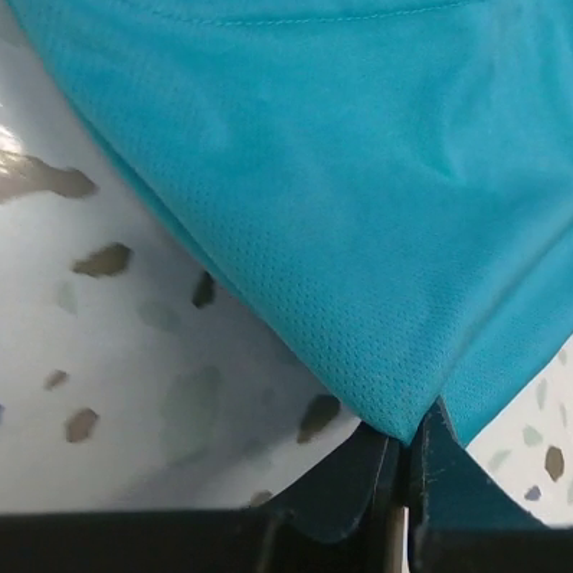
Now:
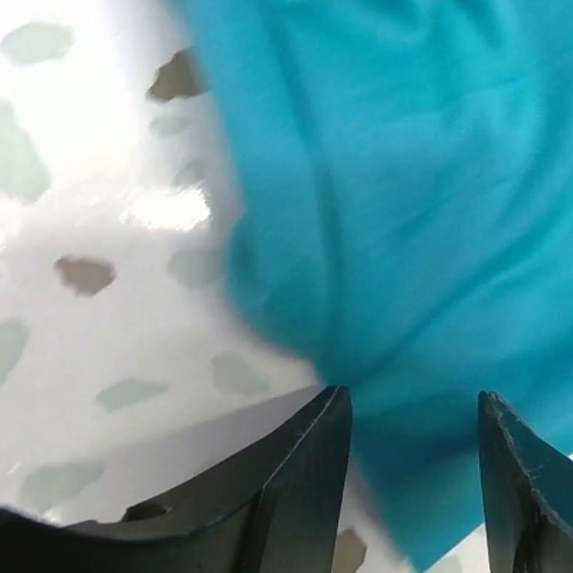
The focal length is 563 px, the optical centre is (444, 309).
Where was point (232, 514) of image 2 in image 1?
on the gripper
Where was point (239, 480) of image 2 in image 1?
on the gripper
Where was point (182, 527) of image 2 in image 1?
on the gripper
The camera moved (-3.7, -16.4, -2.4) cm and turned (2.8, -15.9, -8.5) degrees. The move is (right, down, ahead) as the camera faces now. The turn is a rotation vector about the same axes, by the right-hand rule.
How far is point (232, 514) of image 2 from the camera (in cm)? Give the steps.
Match in image 1: it moves with the camera, so can't triangulate
Depth by eye: about 7.0 cm
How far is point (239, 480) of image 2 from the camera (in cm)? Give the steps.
Match in image 1: it moves with the camera, so can't triangulate
Depth by eye: about 8.6 cm
